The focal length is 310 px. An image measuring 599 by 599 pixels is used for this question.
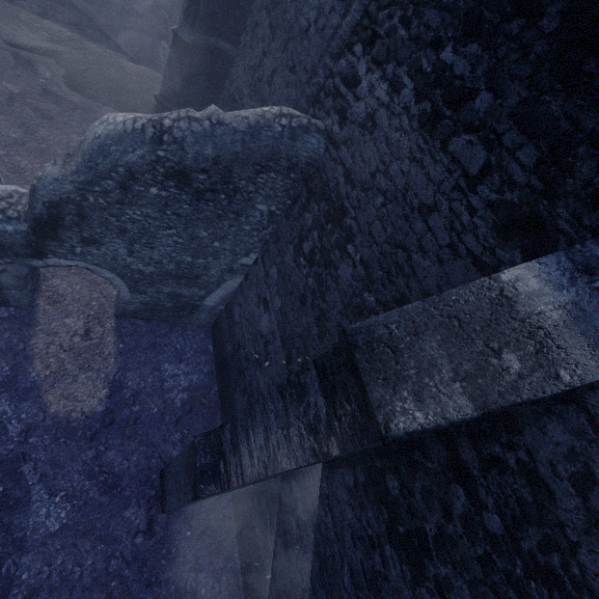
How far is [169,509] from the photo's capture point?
433 cm

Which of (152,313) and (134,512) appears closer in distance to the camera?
(134,512)

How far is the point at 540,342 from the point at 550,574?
1.43 meters

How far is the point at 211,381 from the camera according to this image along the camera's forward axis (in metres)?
6.28

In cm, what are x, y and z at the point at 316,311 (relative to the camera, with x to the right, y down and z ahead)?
(22, 15, 383)

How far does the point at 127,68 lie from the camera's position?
1108 cm

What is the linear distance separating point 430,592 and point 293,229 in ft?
13.2

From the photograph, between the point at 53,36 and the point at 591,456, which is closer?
the point at 591,456

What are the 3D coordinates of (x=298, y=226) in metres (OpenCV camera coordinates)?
(-0.01, -1.03, 4.33)

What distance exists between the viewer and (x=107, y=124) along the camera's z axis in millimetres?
3648

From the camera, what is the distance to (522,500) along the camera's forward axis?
1.93 meters

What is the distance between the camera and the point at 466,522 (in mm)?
2191

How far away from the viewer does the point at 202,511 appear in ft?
16.4

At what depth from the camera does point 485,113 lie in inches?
92.2

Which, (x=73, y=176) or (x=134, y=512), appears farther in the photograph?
(x=134, y=512)

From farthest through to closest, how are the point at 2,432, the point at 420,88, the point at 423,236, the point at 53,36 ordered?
the point at 53,36
the point at 2,432
the point at 420,88
the point at 423,236

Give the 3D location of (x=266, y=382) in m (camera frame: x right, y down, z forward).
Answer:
(-0.50, 1.26, 4.68)

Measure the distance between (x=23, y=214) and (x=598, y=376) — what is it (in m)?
5.85

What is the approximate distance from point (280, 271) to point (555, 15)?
358 centimetres

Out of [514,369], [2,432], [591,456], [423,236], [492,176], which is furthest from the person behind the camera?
[2,432]

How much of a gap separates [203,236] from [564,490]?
471cm

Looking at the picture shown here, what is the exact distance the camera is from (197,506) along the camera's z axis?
4.98 meters

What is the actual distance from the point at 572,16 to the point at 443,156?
1016 millimetres
